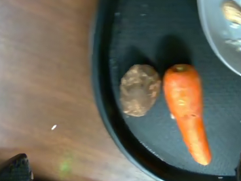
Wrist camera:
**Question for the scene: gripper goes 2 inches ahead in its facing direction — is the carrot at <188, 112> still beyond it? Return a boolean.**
true

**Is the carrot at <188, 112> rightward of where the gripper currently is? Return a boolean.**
true

